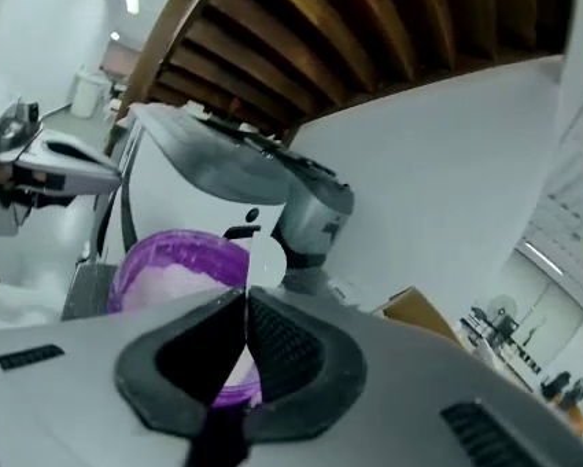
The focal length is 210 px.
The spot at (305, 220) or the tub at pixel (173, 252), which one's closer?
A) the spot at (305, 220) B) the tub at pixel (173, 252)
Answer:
B
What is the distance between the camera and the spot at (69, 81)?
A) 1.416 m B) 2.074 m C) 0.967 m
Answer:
A
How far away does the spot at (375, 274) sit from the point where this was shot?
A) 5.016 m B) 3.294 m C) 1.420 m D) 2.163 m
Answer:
C
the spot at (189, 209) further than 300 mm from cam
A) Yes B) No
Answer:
A
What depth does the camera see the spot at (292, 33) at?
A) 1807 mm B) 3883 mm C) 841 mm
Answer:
C
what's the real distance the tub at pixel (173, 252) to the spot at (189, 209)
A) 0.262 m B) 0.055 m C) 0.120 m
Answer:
A
